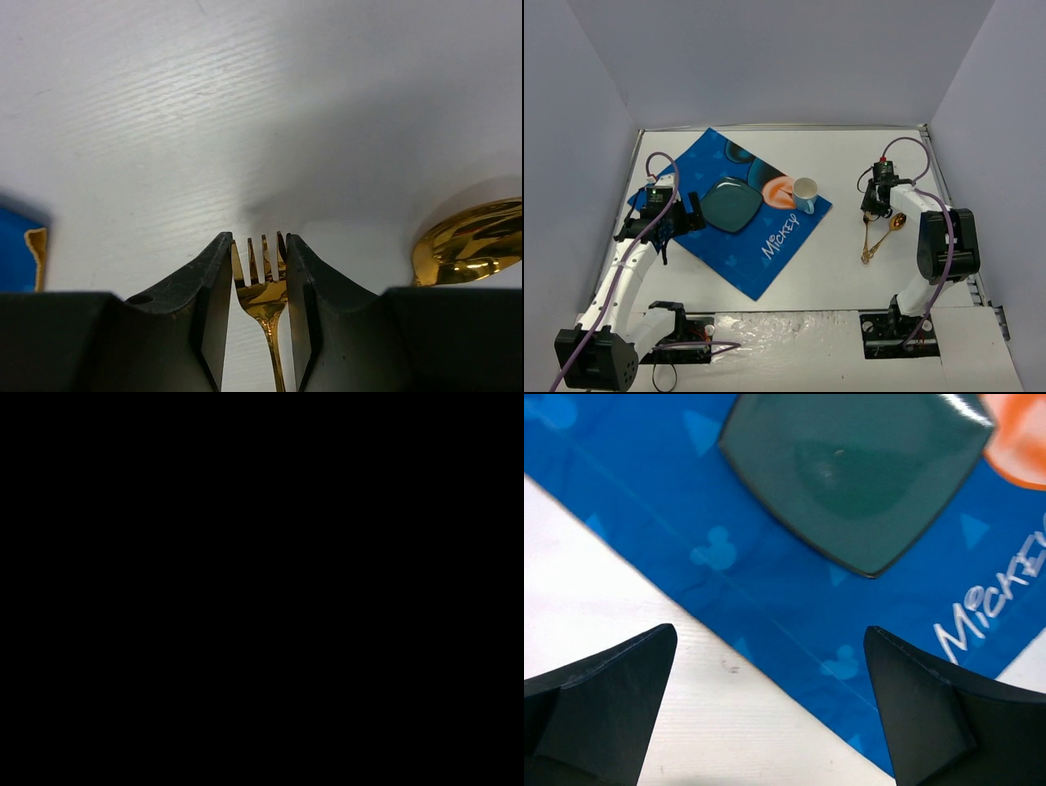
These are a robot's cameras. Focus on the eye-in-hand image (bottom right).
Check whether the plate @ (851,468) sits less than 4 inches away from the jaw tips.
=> no
